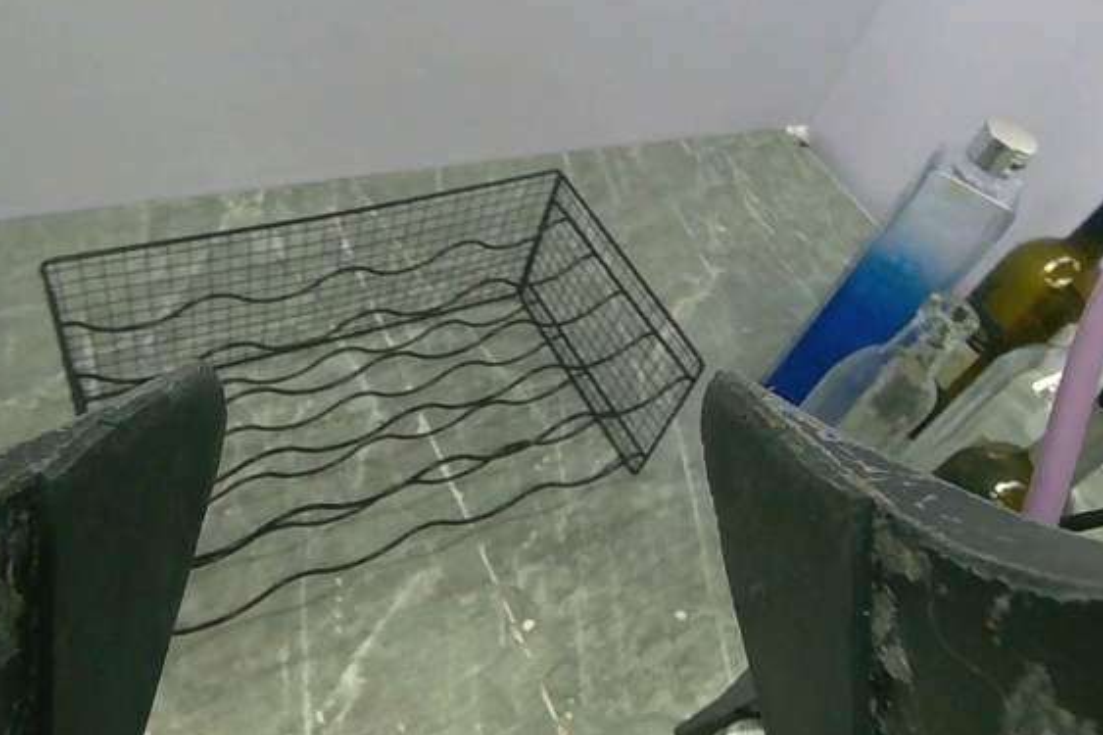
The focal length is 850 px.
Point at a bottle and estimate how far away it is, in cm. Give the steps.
Location: (872, 394)
Edges: (874, 347), (934, 400)
Size in pixels = √((934 − 874)² + (400 − 347)²) = 80 px
True size ≈ 4.7 cm
Depth = focal length × true size / size in pixels = 850 × 4.7 / 80 = 49.9 cm
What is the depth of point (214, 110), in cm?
71.3
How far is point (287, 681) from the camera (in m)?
0.508
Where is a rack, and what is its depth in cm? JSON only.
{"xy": [435, 332], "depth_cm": 71.7}
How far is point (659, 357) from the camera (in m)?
0.755
